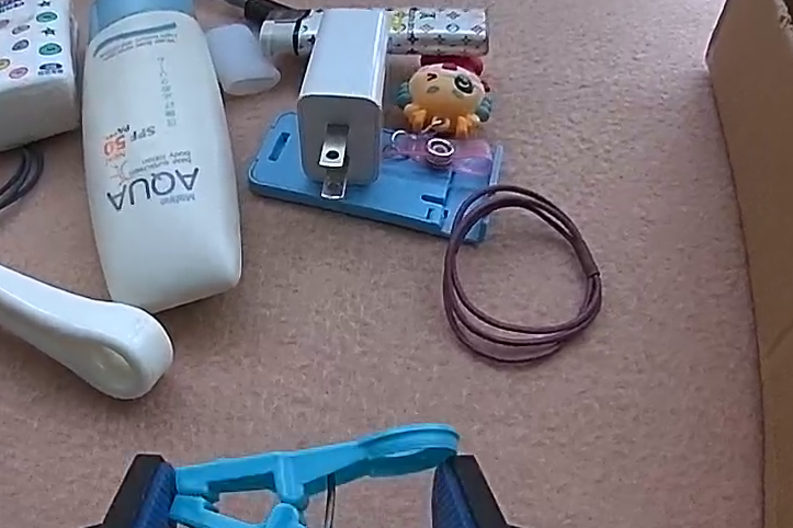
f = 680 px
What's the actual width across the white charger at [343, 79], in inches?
Around 0.9 inches

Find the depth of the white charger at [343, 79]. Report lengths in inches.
Around 7.1 inches

